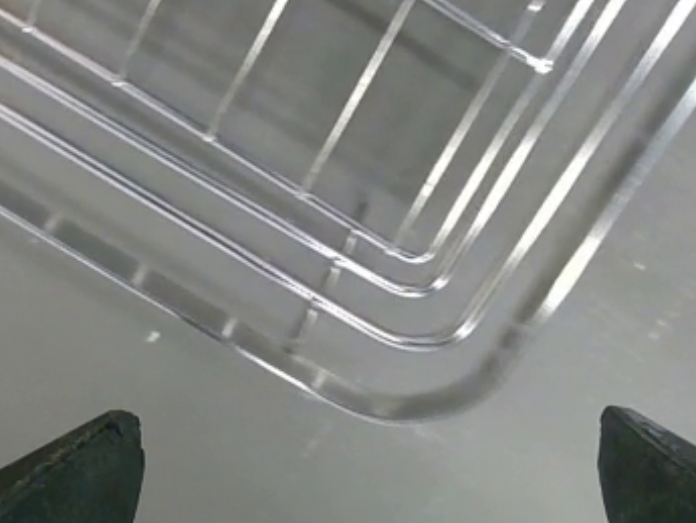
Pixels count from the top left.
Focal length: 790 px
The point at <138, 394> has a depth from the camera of 26.6 centimeters.
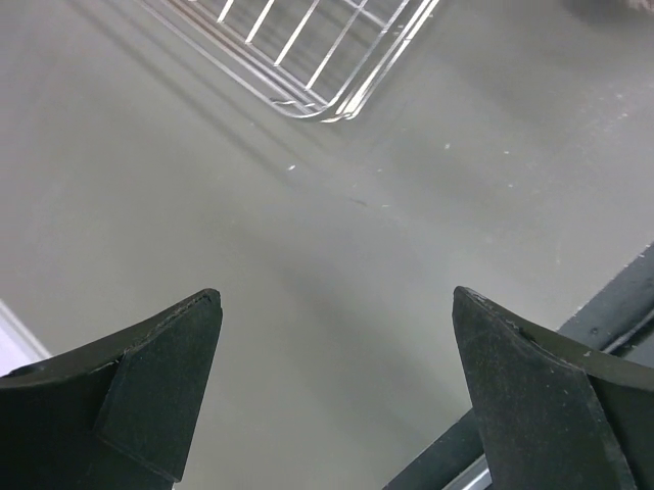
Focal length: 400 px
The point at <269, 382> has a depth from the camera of 34.3 centimeters.
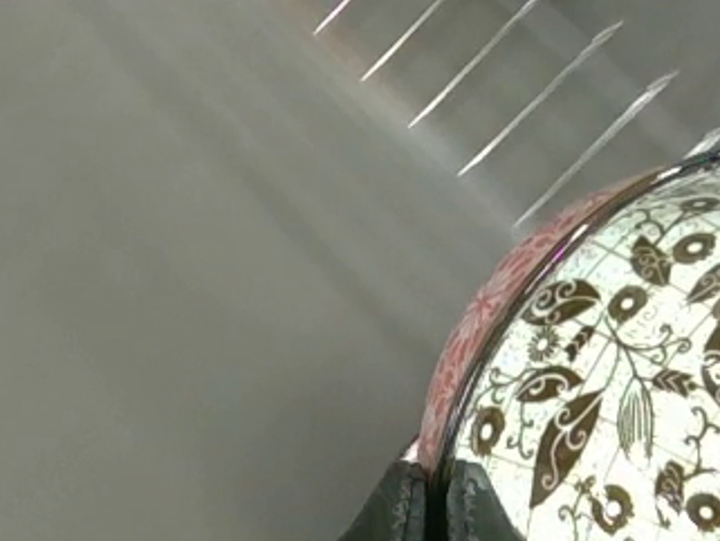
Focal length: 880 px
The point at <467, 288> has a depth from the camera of 36.8 centimeters.
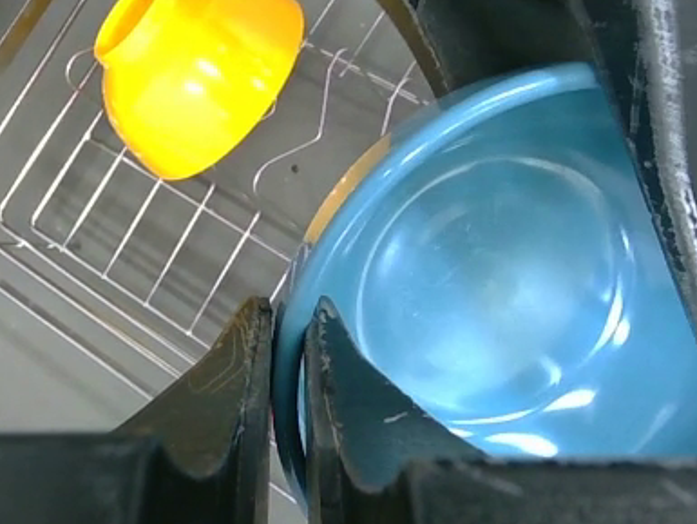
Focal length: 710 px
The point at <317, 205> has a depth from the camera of 40.5 centimeters.
